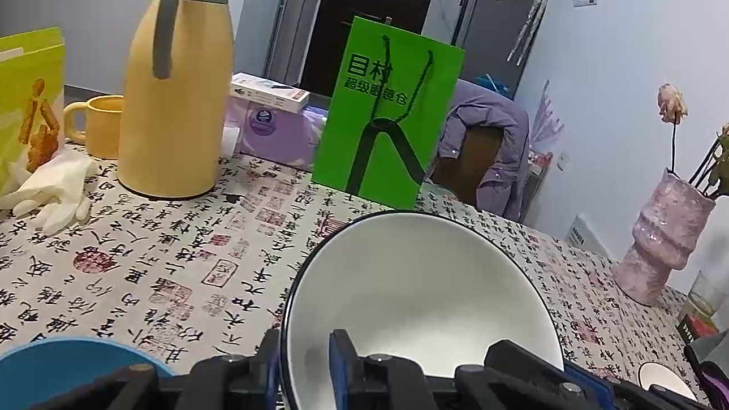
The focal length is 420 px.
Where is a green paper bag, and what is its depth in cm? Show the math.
Pixel: (387, 113)
Endpoints: (331, 97), (441, 130)
Size in the image = sqrt((441 - 331)**2 + (130 - 97)**2) = 115 px
Real size ~ 17.8 cm
Distance from the camera = focal length * real size / size in the image = 420 * 17.8 / 115 = 65.0 cm
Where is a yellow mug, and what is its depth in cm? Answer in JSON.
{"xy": [95, 133], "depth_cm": 57.9}
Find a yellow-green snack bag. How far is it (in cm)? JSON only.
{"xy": [11, 107], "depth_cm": 39.0}
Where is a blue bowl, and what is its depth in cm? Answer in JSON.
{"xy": [44, 379], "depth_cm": 21.4}
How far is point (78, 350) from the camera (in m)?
0.225
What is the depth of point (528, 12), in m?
2.526
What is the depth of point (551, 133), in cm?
203.7
